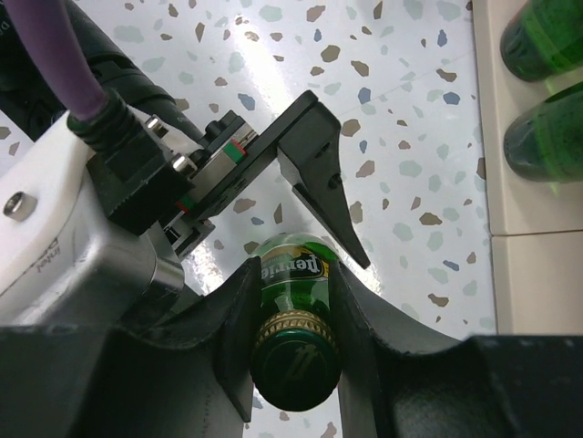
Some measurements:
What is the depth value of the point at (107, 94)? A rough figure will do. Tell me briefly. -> The point at (107, 94) is at a depth of 9 centimetres.
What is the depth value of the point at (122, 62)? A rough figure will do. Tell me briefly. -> The point at (122, 62) is at a depth of 16 centimetres.
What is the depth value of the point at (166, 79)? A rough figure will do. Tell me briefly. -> The point at (166, 79) is at a depth of 32 centimetres.
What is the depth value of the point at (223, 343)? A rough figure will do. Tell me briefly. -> The point at (223, 343) is at a depth of 4 centimetres.
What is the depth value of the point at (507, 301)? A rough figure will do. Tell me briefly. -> The point at (507, 301) is at a depth of 31 centimetres.
